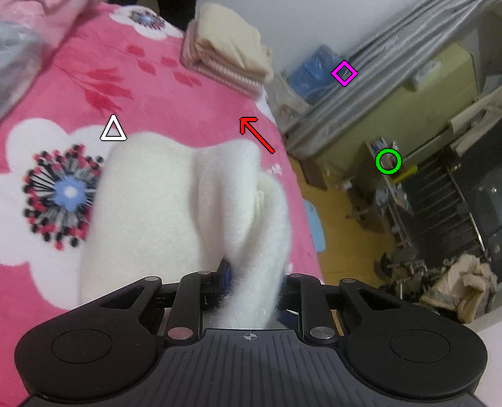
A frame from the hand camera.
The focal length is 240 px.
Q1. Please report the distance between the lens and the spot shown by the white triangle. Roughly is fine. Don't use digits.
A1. twenty-nine centimetres

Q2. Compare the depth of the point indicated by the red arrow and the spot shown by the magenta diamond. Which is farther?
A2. the spot shown by the magenta diamond

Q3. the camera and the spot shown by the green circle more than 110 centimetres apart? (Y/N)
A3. Y

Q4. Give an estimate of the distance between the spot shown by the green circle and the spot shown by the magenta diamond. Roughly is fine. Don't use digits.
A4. seventy-one centimetres

